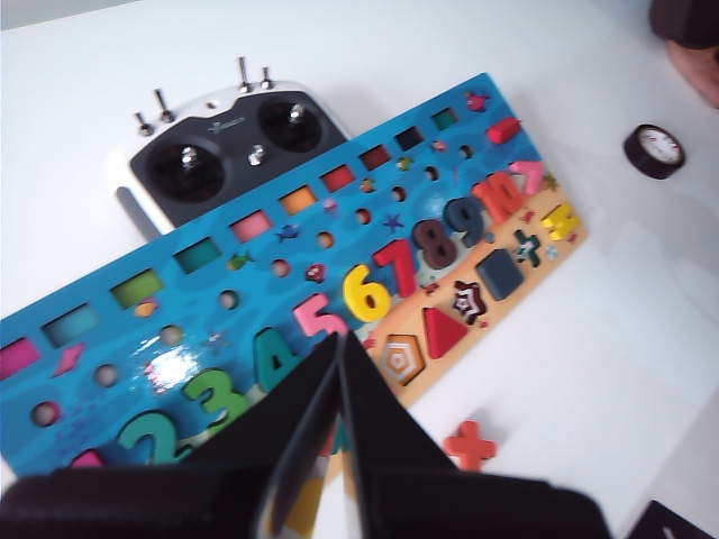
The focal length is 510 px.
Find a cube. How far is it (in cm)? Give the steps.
Position in the image: (500, 273)
Edge pixels: (487, 256), (513, 292)
Size in the image = sqrt((513 - 487)**2 + (292 - 256)**2) = 44 px
Physical size ~ 3.4 cm
Distance = focal length * physical size / size in the image = 510 * 3.4 / 44 = 39.4 cm
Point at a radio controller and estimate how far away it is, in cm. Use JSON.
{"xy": [219, 152], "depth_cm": 33.4}
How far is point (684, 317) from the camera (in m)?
0.439
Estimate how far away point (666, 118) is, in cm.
59.2
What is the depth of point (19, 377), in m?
0.237
